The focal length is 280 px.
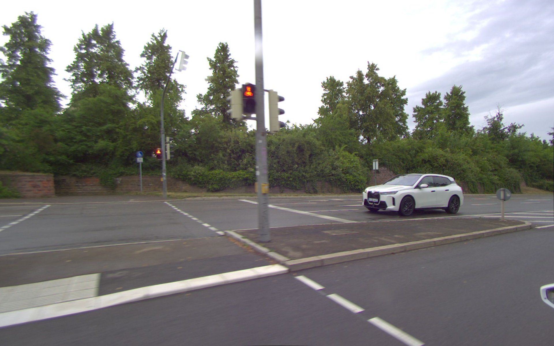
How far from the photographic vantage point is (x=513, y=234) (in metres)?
7.38

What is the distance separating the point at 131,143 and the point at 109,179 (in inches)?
113

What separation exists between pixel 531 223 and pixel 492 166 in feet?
100

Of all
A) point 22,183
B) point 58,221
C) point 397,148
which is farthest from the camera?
point 397,148

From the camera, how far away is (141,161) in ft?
67.3

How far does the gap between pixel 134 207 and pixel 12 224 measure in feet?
13.4

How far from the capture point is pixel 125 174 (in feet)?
66.6

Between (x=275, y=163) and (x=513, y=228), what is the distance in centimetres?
1538

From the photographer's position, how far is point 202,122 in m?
21.6

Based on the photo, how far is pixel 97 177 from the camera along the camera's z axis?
791 inches

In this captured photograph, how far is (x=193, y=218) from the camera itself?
9.10m

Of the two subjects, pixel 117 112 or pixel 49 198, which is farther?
pixel 117 112

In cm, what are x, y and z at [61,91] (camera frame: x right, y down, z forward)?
(-2351, -867, 3068)

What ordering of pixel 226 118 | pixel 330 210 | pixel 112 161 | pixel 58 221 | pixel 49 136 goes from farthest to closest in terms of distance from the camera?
pixel 226 118, pixel 112 161, pixel 49 136, pixel 330 210, pixel 58 221

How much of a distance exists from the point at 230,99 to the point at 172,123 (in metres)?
17.6

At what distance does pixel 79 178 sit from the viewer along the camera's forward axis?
19.9 meters

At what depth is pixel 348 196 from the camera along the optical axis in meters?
19.4

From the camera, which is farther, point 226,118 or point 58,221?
point 226,118

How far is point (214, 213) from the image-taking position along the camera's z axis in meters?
10.1

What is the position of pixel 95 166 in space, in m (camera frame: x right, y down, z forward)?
(-13.01, -0.56, 20.12)

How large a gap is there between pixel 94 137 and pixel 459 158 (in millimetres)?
33801

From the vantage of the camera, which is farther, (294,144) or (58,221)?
(294,144)

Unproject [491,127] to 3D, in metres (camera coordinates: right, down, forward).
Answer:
(30.65, -6.58, 41.00)
